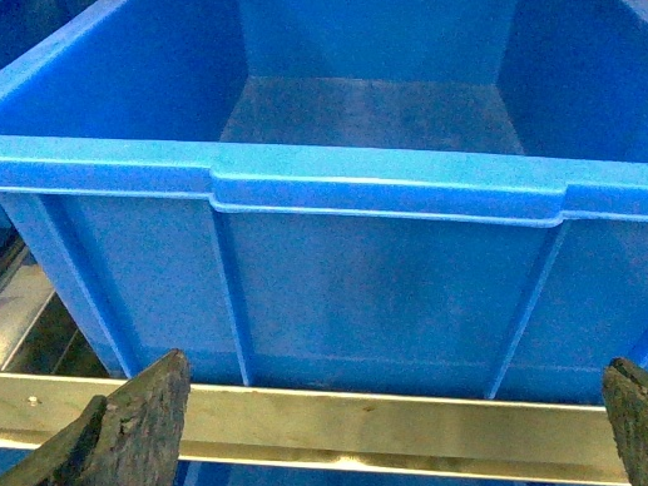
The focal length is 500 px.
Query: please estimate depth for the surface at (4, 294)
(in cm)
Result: 34.2 centimeters or so.
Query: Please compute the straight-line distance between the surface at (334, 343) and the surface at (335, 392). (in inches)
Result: About 1.2 inches apart.
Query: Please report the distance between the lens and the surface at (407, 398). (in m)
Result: Roughly 0.254 meters from the viewpoint.
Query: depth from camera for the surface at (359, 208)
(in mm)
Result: Close to 167 millimeters.
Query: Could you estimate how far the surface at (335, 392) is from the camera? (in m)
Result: It's 0.258 meters away.
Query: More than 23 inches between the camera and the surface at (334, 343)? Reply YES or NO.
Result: NO
